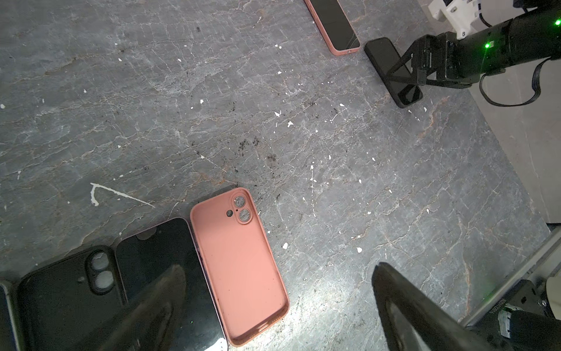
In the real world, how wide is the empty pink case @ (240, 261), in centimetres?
7.8 cm.
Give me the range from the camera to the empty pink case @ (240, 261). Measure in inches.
9.2 in.
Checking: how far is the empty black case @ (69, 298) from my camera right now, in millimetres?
184 mm.
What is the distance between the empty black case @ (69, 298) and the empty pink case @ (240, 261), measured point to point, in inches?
6.2 in.
